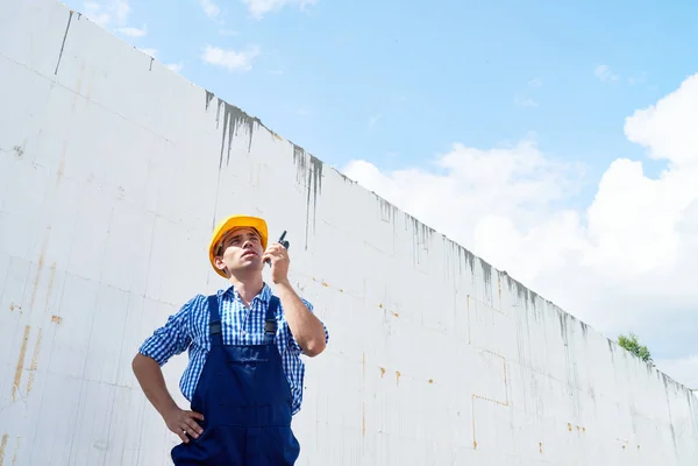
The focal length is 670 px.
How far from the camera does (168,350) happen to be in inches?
88.4

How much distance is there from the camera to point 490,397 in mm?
6086

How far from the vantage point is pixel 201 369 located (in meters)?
2.09

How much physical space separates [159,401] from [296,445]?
0.48 meters

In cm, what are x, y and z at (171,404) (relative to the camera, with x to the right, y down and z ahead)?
(-57, 55, 216)

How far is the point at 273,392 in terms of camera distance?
79.0 inches

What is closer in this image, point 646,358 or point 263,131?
point 263,131

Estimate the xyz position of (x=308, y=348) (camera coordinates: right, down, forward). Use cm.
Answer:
(-12, 36, 207)

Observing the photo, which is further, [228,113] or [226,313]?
[228,113]

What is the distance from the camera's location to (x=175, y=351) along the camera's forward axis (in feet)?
7.45

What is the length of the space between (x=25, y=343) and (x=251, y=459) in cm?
141

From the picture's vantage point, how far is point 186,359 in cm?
347

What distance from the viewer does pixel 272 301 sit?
2.24m

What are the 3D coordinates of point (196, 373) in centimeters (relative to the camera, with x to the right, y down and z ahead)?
(-48, 44, 210)

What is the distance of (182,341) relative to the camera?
227 centimetres

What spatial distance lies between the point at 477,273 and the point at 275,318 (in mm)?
4642

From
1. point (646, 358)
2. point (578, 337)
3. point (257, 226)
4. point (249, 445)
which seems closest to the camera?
point (249, 445)

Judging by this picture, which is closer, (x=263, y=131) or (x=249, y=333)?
(x=249, y=333)

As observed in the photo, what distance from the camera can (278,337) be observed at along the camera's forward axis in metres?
2.12

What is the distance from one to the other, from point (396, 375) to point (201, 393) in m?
3.13

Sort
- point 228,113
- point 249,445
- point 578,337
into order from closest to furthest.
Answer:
point 249,445, point 228,113, point 578,337

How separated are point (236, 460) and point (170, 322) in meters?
0.56

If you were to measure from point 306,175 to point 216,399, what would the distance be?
9.41ft
